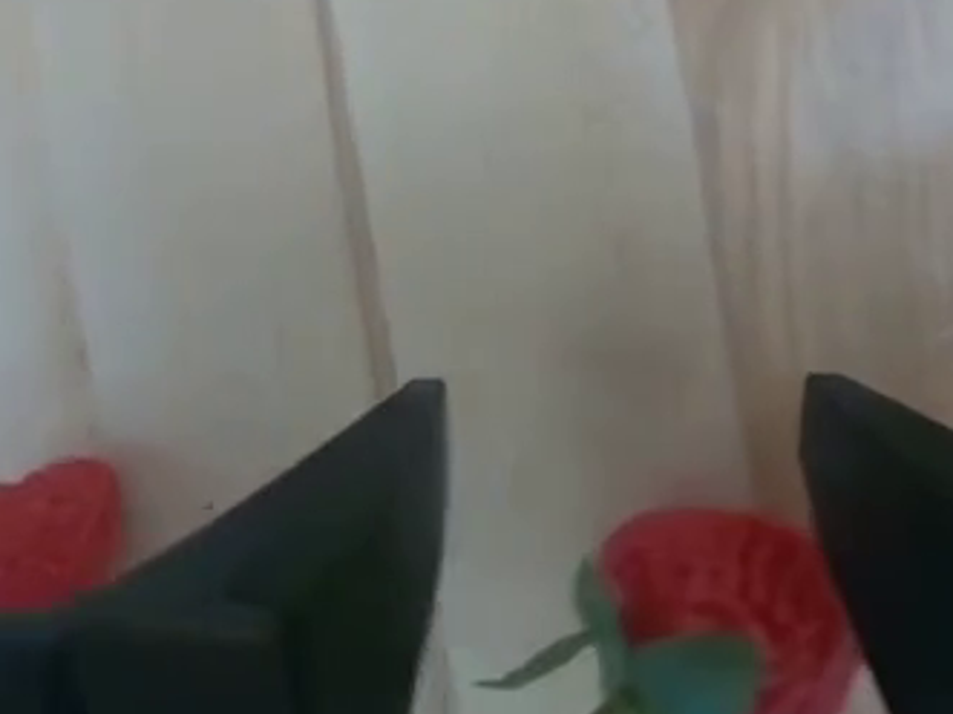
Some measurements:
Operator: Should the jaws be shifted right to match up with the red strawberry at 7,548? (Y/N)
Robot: N.
